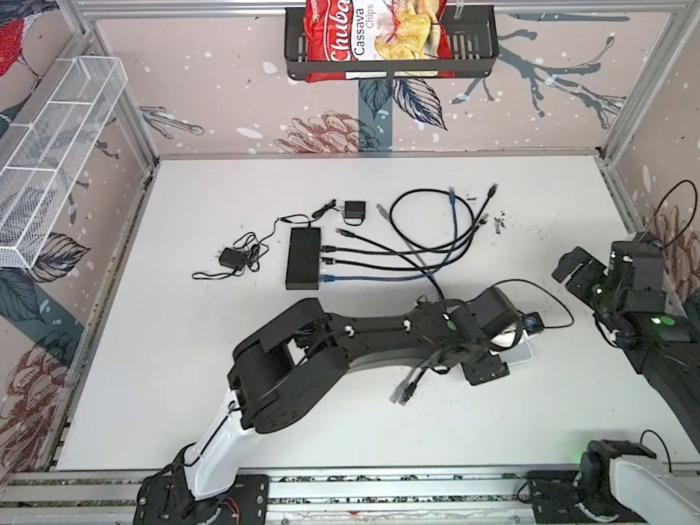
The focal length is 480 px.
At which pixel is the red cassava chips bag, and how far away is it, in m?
(341, 21), 0.907 m
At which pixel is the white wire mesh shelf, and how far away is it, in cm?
(42, 160), 80.8 cm
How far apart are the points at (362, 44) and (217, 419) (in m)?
0.670
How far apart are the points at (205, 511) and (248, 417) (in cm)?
25.6
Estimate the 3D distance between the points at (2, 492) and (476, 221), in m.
0.986
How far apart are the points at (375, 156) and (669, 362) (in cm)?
85.6
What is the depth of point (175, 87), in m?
1.140
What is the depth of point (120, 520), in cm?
73.0
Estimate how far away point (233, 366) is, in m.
0.545
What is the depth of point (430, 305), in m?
0.675
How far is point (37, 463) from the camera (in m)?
0.830
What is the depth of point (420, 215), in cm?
112.9
